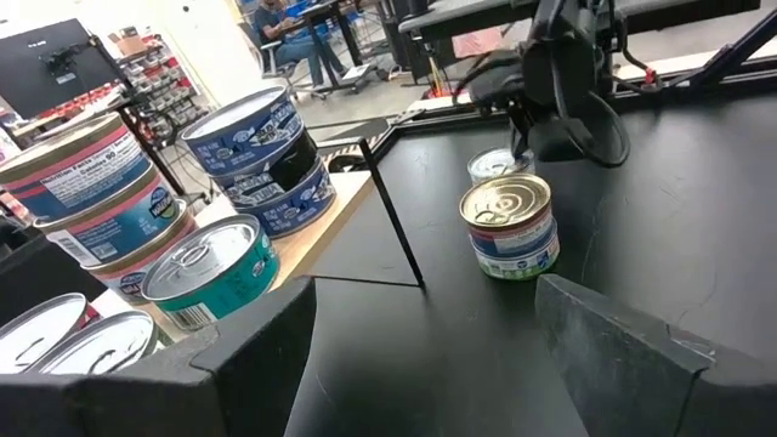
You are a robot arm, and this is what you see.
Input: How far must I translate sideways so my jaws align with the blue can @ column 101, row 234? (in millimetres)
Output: left: 208 millimetres
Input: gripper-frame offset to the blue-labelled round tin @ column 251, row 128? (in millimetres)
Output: left: 107 millimetres, up: 24 millimetres and forward: 178 millimetres
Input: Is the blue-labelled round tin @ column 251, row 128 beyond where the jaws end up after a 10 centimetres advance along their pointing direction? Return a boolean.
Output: true
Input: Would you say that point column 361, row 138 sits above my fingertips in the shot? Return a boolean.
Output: true
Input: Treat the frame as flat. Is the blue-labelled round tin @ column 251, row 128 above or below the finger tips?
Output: above
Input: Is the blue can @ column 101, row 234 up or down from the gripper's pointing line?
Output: down
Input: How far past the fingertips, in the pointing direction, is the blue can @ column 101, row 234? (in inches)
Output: 5.8 inches
